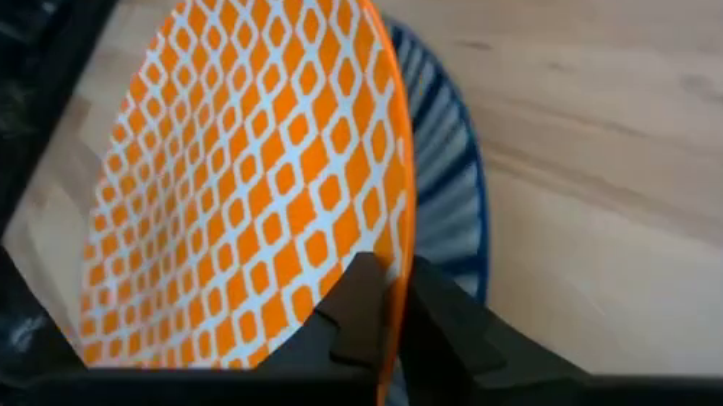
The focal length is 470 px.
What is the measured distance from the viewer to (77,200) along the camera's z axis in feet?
1.200

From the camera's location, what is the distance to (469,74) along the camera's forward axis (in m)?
0.162

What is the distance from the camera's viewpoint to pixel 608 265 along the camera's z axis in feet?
0.386

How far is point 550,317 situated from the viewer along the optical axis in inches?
4.80

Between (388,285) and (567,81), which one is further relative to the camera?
(567,81)

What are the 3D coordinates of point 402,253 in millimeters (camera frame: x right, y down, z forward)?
(8, 10, 95)

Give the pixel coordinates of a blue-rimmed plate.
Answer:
(450, 208)

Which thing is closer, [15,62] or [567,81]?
[567,81]

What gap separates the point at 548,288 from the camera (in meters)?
0.124

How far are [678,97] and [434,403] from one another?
10.1 centimetres

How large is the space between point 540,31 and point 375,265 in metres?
0.100

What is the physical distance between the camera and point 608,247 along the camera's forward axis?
0.119 m

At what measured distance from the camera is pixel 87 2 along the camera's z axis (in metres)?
0.480

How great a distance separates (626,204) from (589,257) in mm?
16

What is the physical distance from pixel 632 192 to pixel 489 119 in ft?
0.157

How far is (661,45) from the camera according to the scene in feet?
0.416

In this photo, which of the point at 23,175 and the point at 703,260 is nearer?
the point at 703,260

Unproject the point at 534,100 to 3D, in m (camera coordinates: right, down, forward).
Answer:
(0.052, -0.031, 0.144)
